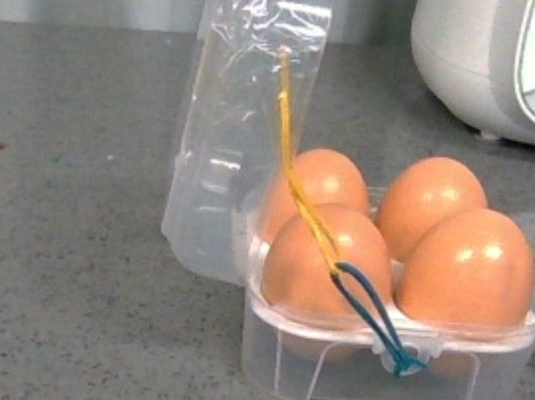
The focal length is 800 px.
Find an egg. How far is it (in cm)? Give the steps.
Location: (468, 273)
Edges: (404, 267), (534, 267)
Apparent size = 534 − 404 = 130 px
Actual size ≈ 4.1 cm
Depth = focal length × actual size ÷ apparent size = 800 × 4.1 ÷ 130 = 25.2 cm
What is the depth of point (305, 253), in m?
0.25
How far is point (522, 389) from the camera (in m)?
0.28
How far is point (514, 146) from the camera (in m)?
0.50
